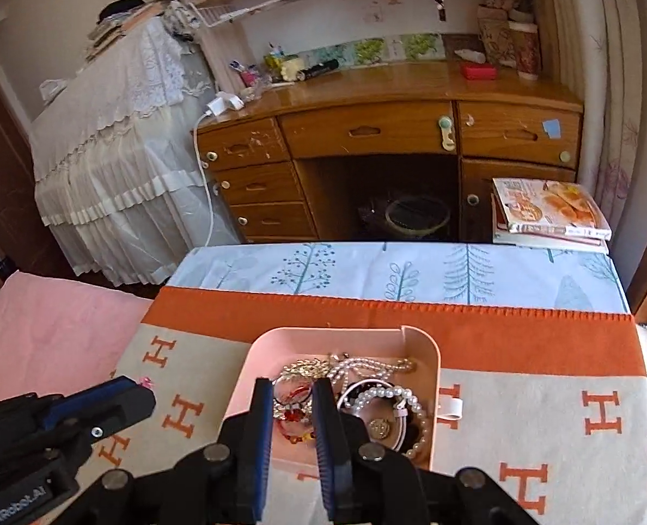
Q: What distance separates the red stone at column 291, row 413 from the camera in m? Round it. Tell me briefly.
A: 0.28 meters, roughly.
Q: Is the spot at pixel column 524, row 393 nearer than 0.1 meters to the camera or not? Reply YES or NO.
A: NO.
Q: Is the spot at pixel column 429, row 229 farther from the camera than the spot at pixel column 26, row 190, or is it the other way around? Answer in a sentence.
A: My answer is the spot at pixel column 26, row 190.
Q: What's the distance from my viewpoint to the spot at pixel column 245, row 211 in m? Round it. Tell me briefly.
A: 1.23 meters, roughly.
Q: What's the range from the camera to the spot at pixel column 296, row 303 in m? Round it. Tell me briefly.
A: Close to 0.40 meters.
